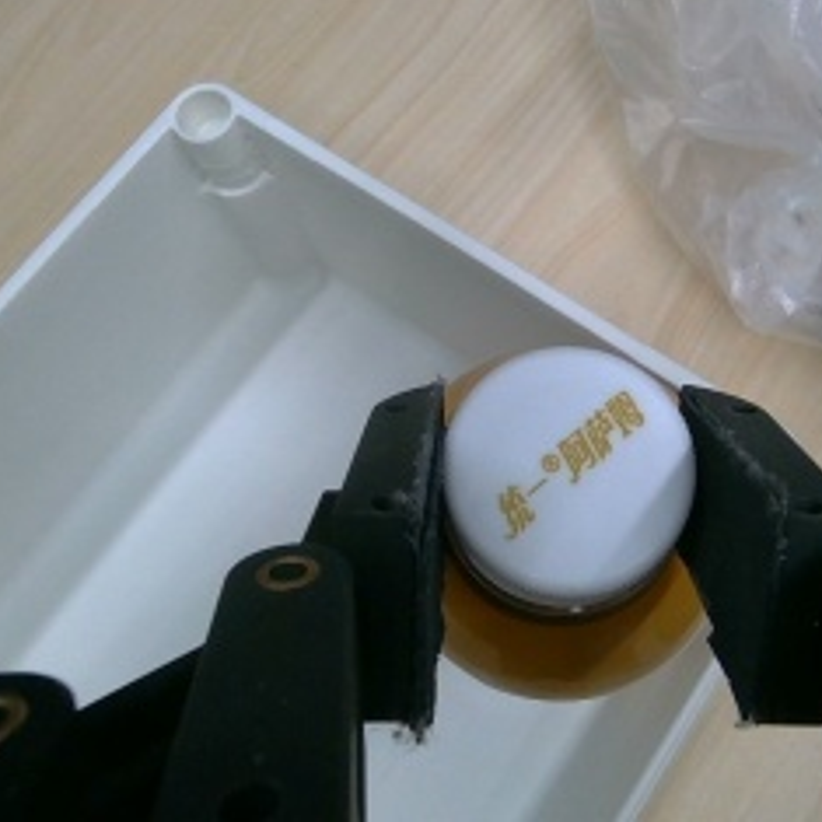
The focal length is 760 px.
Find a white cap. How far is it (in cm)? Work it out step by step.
Position in the image: (571, 473)
Edges: (570, 348), (570, 610)
Span in the image = 610 − 348 = 262 px
True span ≈ 3.1 cm
Distance = focal length × true span ÷ span in the image = 760 × 3.1 ÷ 262 = 9.0 cm
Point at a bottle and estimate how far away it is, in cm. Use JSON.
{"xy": [550, 536], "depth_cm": 8.7}
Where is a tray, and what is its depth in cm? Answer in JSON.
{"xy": [113, 445], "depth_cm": 25.7}
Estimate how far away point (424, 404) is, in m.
0.10
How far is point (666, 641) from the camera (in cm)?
10.0
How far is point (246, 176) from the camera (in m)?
0.22
